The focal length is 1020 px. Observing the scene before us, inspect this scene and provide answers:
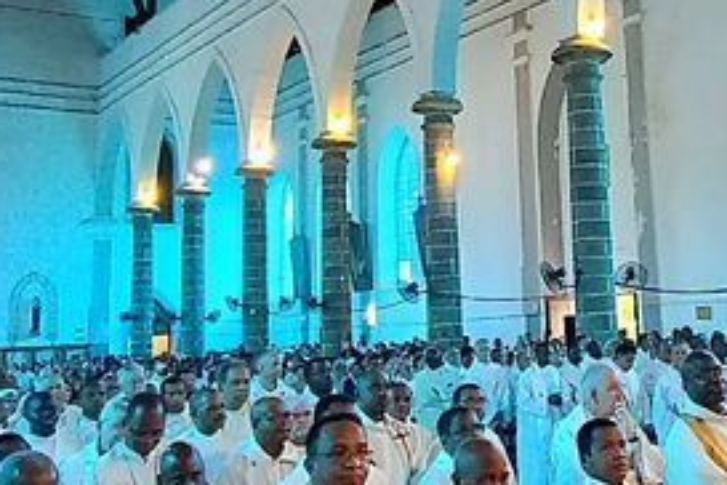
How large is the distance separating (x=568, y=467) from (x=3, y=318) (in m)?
20.1

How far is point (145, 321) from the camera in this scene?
69.3ft

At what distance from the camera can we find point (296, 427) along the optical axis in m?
5.02

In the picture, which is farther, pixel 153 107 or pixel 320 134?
pixel 153 107

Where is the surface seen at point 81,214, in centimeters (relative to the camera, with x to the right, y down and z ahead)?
(-631, -63, 2401)

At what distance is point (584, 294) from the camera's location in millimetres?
10997

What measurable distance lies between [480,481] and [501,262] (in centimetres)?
1538

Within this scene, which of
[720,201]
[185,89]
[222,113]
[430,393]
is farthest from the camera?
[222,113]

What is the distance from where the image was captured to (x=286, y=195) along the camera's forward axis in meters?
24.6

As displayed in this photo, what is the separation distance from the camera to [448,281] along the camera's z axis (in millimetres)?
13885

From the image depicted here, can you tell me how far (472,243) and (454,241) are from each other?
15.8 feet

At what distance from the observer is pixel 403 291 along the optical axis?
64.1 feet

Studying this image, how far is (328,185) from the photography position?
52.9 ft

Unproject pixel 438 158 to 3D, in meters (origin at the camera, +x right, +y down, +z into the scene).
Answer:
(1.03, -1.14, 13.76)

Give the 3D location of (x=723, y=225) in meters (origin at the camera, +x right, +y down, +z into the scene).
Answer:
(5.11, -0.25, 13.97)

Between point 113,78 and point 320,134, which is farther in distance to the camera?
point 113,78

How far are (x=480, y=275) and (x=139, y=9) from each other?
10.9 m

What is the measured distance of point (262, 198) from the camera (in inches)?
713

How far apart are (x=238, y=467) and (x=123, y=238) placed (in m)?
20.1

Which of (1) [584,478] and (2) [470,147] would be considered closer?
(1) [584,478]

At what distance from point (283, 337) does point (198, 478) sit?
811 inches

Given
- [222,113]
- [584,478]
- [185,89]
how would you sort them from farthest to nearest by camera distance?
[222,113]
[185,89]
[584,478]

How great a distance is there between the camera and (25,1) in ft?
79.2
